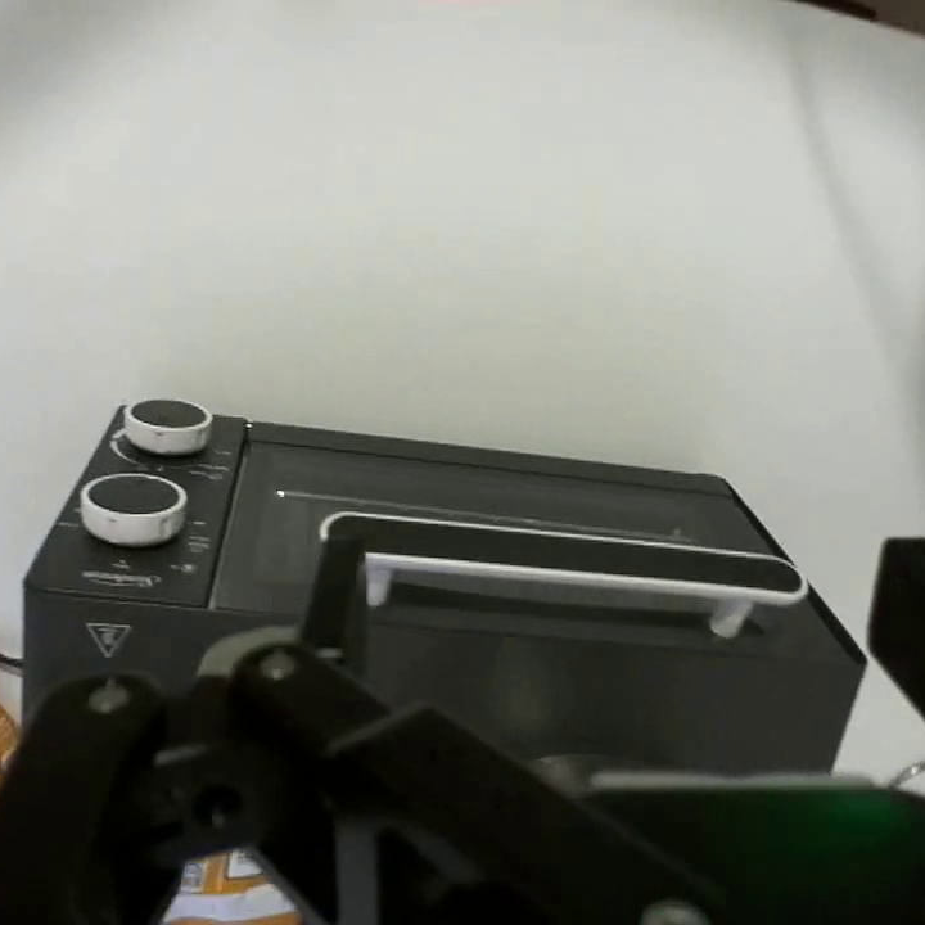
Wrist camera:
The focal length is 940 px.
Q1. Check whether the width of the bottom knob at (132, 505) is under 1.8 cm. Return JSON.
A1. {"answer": false}

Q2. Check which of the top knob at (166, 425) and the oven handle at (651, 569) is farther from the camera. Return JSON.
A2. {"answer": "top knob"}

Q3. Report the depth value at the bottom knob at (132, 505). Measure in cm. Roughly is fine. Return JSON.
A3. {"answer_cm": 39}

